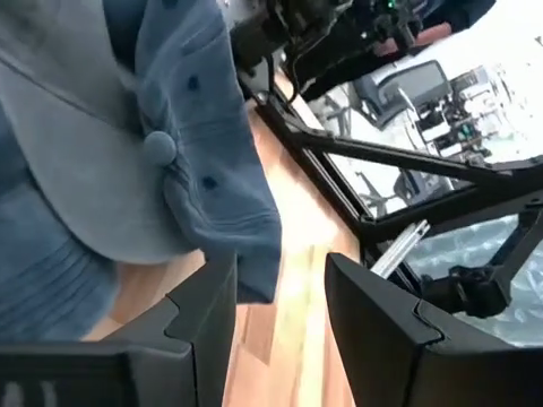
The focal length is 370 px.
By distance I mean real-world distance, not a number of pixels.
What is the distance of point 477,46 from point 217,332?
5.171m

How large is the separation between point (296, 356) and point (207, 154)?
0.770 ft

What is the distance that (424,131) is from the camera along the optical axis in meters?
4.514

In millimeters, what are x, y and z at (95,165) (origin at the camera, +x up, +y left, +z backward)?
(20, 91, -186)

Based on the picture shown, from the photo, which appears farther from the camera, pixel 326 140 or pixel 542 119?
pixel 542 119

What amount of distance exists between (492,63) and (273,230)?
5.000m

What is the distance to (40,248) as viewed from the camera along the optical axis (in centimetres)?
16.2

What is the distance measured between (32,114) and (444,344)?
18.7 centimetres

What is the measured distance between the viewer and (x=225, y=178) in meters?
0.245

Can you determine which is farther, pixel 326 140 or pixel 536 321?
pixel 536 321

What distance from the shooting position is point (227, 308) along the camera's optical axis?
0.083 metres

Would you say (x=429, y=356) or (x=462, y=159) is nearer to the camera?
(x=429, y=356)

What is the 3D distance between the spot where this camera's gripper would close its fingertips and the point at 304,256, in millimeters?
357

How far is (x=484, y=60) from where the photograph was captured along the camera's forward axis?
4275 mm

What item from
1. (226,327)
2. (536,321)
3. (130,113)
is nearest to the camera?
(226,327)

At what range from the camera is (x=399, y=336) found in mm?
66

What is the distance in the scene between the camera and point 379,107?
11.517 ft

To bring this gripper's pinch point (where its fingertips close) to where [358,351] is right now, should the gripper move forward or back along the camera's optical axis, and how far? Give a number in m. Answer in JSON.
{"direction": "back", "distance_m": 0.026}

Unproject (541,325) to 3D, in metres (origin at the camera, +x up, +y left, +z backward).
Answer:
(-0.636, -1.407, -1.954)

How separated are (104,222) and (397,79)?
12.148 feet

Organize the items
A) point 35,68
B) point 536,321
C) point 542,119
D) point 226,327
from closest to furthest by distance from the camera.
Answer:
1. point 226,327
2. point 35,68
3. point 536,321
4. point 542,119

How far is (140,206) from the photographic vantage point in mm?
202

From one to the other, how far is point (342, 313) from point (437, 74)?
150.45 inches

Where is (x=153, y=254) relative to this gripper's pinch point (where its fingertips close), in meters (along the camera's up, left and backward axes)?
(-0.009, 0.072, -0.093)

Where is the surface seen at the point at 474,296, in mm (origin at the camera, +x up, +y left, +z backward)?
(-177, -384, -706)

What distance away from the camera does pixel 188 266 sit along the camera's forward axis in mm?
295

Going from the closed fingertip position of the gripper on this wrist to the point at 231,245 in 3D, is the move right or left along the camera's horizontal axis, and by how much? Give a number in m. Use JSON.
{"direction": "left", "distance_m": 0.028}
